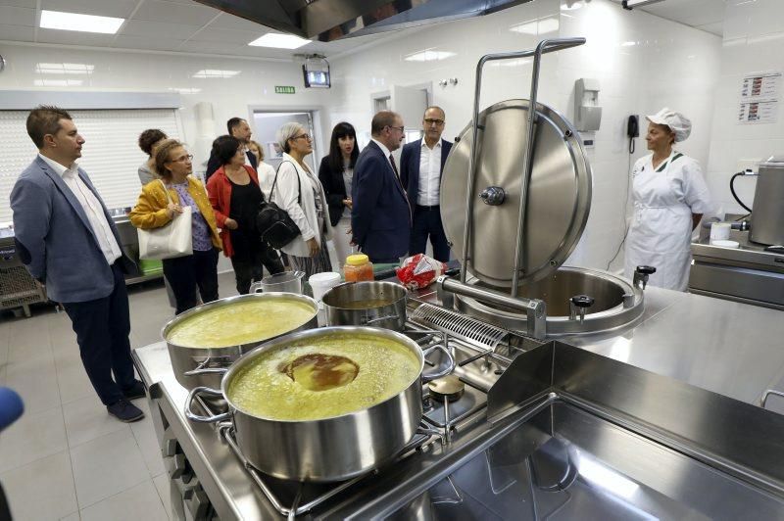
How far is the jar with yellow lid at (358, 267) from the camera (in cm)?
143.8
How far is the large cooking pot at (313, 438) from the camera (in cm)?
61.4
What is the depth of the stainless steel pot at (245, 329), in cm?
87.6
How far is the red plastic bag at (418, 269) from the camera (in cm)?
144.1
